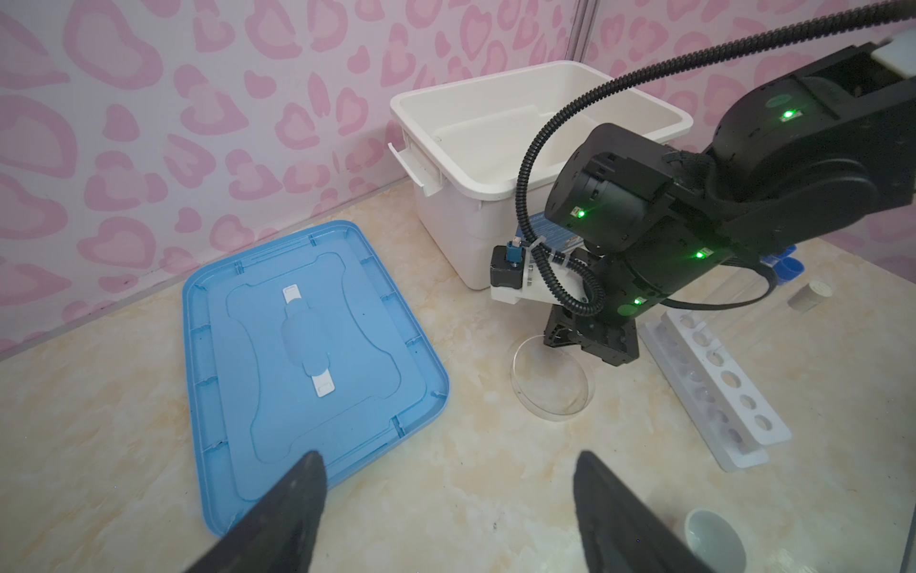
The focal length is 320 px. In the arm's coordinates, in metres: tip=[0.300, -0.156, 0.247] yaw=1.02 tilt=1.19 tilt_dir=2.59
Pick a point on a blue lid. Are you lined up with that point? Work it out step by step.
Blue lid: at (313, 363)
Where the gripper would land if lowered straight down: (439, 549)
Error right in the image ≈ -0.147 m
Error up in the image ≈ 0.161 m
Image right, in the arm's axes = (cos(yaw), sin(yaw)) = (cos(1.02), sin(1.02)) = (0.523, 0.852)
Image up, in the arm's axes = (-sin(yaw), cos(yaw)) = (-0.852, 0.523)
Move = error right * image right + error up * image up = -0.147 * (0.523, 0.852) + 0.161 * (-0.852, 0.523) = (-0.214, -0.041) m
Target = tip + move = (0.300, -0.156) + (-0.214, -0.041) = (0.086, -0.197) m
Length of the move = sqrt((-0.214)^2 + (-0.041)^2) = 0.218 m
Lined up (within 0.02 m)? 0.218 >= 0.02, so no
